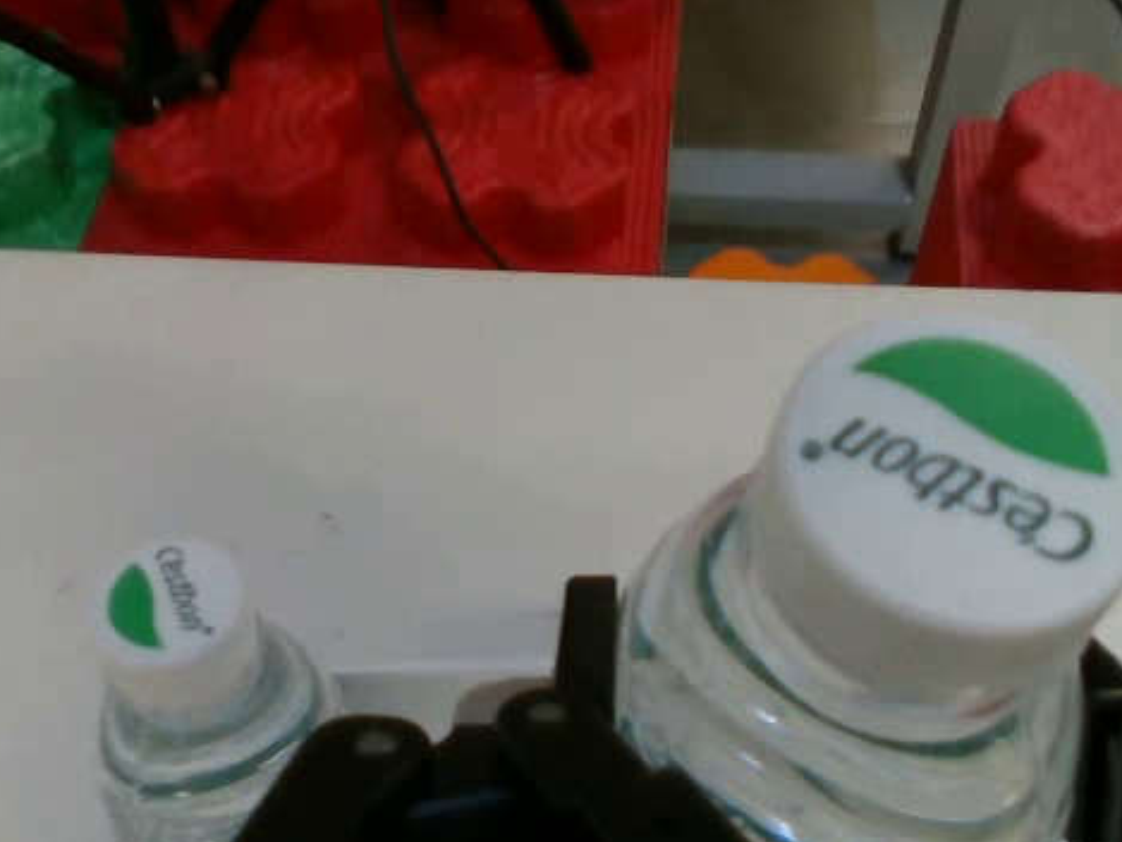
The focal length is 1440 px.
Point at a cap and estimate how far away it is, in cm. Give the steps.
Position in the image: (178, 623)
Endpoints: (166, 542), (188, 713)
Apparent size = √((188 − 166)² + (713 − 542)²) = 172 px
Actual size ≈ 3.5 cm
Depth = focal length × actual size / apparent size = 1440 × 3.5 / 172 = 29.3 cm
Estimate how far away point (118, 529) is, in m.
0.536
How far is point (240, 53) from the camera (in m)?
0.809
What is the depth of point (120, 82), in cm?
73.2
